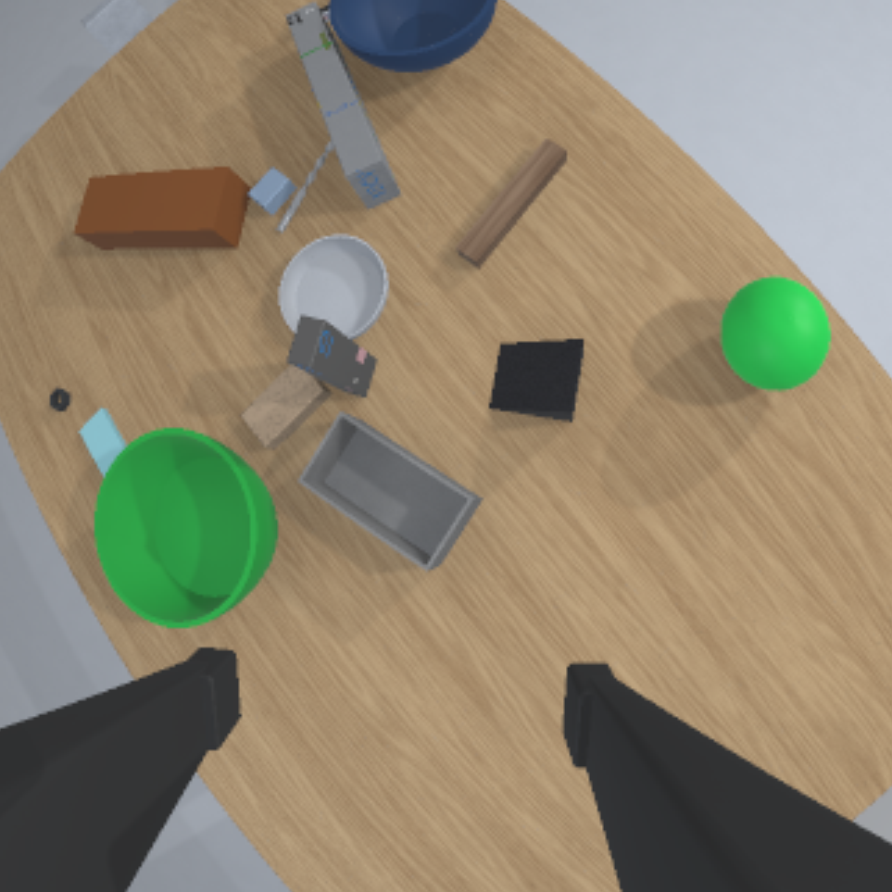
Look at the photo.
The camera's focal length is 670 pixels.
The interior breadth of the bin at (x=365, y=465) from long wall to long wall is 45 mm.
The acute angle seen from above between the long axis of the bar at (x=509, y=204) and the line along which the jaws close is 53 degrees.
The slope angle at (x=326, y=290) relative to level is 0 degrees.
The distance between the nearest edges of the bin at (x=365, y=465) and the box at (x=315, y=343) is 14 mm.
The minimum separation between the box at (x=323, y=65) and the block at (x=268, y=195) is 43 mm.
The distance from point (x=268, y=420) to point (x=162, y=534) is 118 mm.
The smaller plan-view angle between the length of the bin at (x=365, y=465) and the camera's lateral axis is 33 degrees.
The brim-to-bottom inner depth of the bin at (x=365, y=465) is 36 mm.
